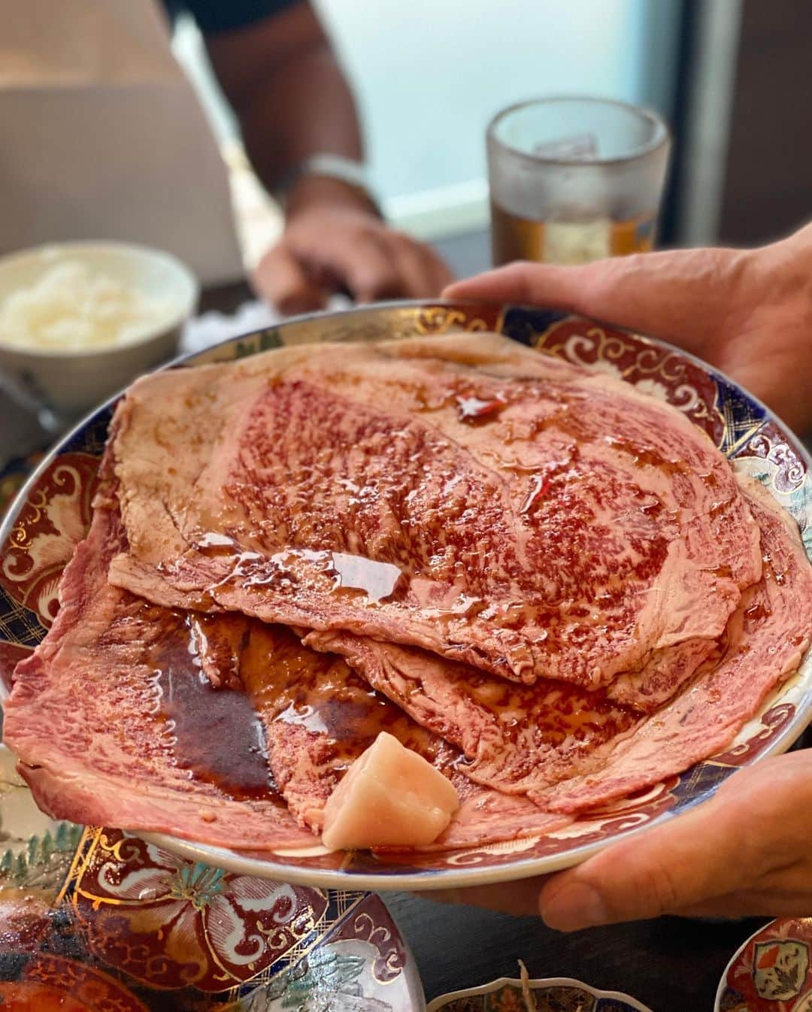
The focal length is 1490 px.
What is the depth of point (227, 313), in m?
0.779
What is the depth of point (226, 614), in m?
0.487
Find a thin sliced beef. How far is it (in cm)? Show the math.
Position in the image: (440, 507)
Opposite edges: (116, 456), (758, 558)
Apparent size = sqrt((758 - 116)**2 + (558 - 456)**2) = 650 px
Actual size ~ 22.2 cm
Distance = focal length * actual size / apparent size = 1490 * 22.2 / 650 = 50.9 cm
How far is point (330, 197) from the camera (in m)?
0.867
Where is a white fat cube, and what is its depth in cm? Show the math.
Position in the image: (388, 801)
Opposite edges: (324, 822), (449, 780)
Apparent size = sqrt((449 - 324)**2 + (822 - 780)**2) = 132 px
Actual size ~ 3.8 cm
Distance = focal length * actual size / apparent size = 1490 * 3.8 / 132 = 42.9 cm
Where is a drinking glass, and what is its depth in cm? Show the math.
Position in the image: (574, 180)
Opposite edges: (491, 207), (669, 148)
Apparent size = sqrt((669 - 491)**2 + (207 - 148)**2) = 188 px
Actual size ~ 8.1 cm
Distance = focal length * actual size / apparent size = 1490 * 8.1 / 188 = 64.2 cm
